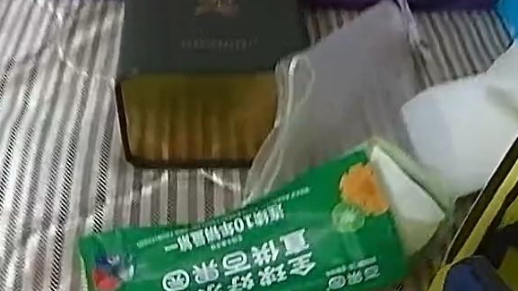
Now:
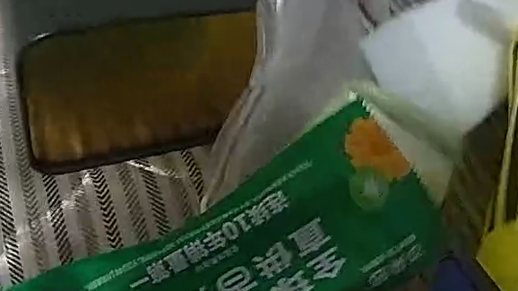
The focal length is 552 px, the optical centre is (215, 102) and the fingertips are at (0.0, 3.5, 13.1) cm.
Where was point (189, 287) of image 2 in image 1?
[203, 259]
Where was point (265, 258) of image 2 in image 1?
[260, 249]
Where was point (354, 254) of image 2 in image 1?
[323, 261]
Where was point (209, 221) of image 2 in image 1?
[227, 216]
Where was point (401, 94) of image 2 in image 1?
[422, 152]
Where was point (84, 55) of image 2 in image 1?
[164, 91]
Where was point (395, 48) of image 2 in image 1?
[422, 115]
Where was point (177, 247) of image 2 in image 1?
[201, 229]
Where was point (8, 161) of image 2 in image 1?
[113, 154]
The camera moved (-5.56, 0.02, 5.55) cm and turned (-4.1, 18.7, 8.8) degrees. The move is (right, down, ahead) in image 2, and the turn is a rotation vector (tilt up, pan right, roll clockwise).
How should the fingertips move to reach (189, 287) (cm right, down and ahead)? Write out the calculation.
Same point in image 1: (203, 259)
Lens distortion: small
Without the rotation = (203, 259) rotated by (4.1, -18.7, -8.8) degrees = (40, 239)
Parallax in x = 40 − 189 = -149 px
Pixels from centre = 40 − 215 = -175 px
Depth = (focal length × move right − pixels from centre × move ahead) / parallax = (552 × (-5.56) − (-175) × 5.55) / (-149) = (-3069.12 − (-971.25)) / (-149) = -2097.87 / (-149) = 14.1 cm
Right of the camera ≈ -0.7 cm
Down from the camera ≈ 4.9 cm
Offset = (right, down, depth) − fingertips = (-0.7, 4.9, 14.1) − (0.0, 3.5, 13.1) = (-0.7, 1.4, 1.0) cm
Would the fingertips close on that exact spot? maybe
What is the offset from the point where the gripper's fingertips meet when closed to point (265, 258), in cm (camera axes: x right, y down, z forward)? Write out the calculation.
Same point in image 1: (260, 249)
Lens distortion: small
Without the rotation = (260, 249) rotated by (4.1, -18.7, -8.8) degrees = (98, 215)
Parallax in x = 98 − 265 = -167 px
Pixels from centre = 98 − 215 = -117 px
Depth = (focal length × move right − pixels from centre × move ahead) / parallax = (552 × (-5.56) − (-117) × 5.55) / (-167) = (-3069.12 − (-649.35)) / (-167) = -2419.77 / (-167) = 14.5 cm
Right of the camera = (x − centre x) × depth / focal length = (265 − 215) × 14.5 / 552 = 1.3 cm
Down from the camera = (y − centre y) × depth / focal length = (258 − 102) × 14.5 / 552 = 4.1 cm
Offset = (right, down, depth) − fingertips = (1.3, 4.1, 14.5) − (0.0, 3.5, 13.1) = (1.3, 0.6, 1.4) cm
Would the fingertips close on that exact spot? maybe
